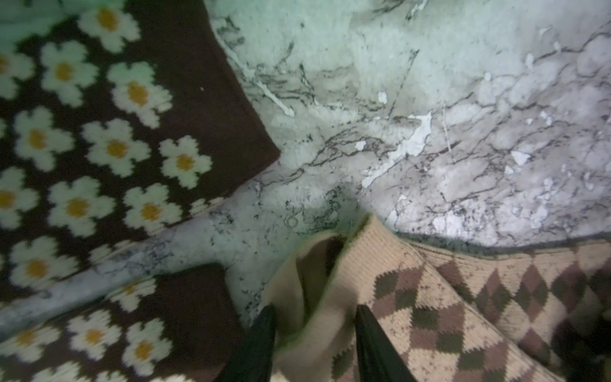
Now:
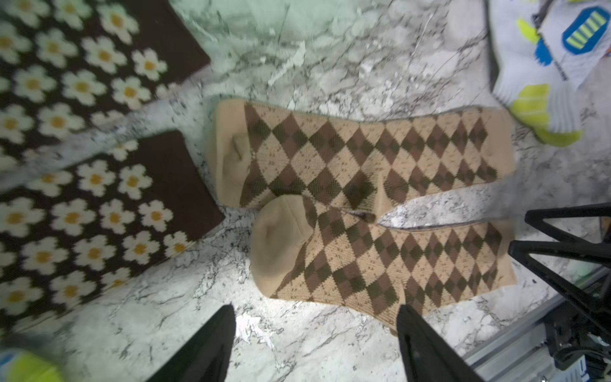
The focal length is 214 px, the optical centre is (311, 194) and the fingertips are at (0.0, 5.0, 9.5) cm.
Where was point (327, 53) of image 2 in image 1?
[463, 134]
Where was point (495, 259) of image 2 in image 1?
out of view
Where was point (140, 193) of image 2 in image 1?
[151, 368]
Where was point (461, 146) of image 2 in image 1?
out of view
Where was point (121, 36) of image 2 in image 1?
[142, 116]
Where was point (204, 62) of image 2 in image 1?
[270, 158]
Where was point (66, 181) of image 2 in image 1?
[51, 340]
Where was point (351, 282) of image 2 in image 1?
out of view
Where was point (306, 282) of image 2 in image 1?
out of view
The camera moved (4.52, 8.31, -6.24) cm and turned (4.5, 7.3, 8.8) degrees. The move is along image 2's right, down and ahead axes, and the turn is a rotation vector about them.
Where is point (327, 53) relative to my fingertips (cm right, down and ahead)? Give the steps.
Match in image 1: (463, 134)
Lens distortion: small
Without the rotation = (463, 134) rotated by (-4.5, -7.3, -8.8) degrees = (414, 137)
Parallax in x = 414 - 327 = 87 px
Pixels from centre = 414 - 311 = 103 px
Depth = (focal length · move right - pixels from centre · move ahead) / parallax = (214 · 4.52 - 103 · (-6.24)) / 87 = (967.28 - (-642.72)) / 87 = 1610 / 87 = 18.5 cm
Right of the camera ≈ 1.4 cm
Down from the camera ≈ -11.5 cm
From the fingertips = (right, down, depth) - fingertips = (1.4, -11.5, 18.5) - (0.0, 5.0, 9.5) = (1.4, -16.5, 9.0) cm
Between the fingers? no
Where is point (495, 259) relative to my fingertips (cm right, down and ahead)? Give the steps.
Match in image 1: out of view, so can't triangulate
Depth by eye ≈ 23.7 cm
Right of the camera ≈ 20.4 cm
Down from the camera ≈ 6.7 cm
From the fingertips = (right, down, depth) - fingertips = (20.4, 6.7, 23.7) - (0.0, 5.0, 9.5) = (20.4, 1.7, 14.2) cm
Between the fingers? no
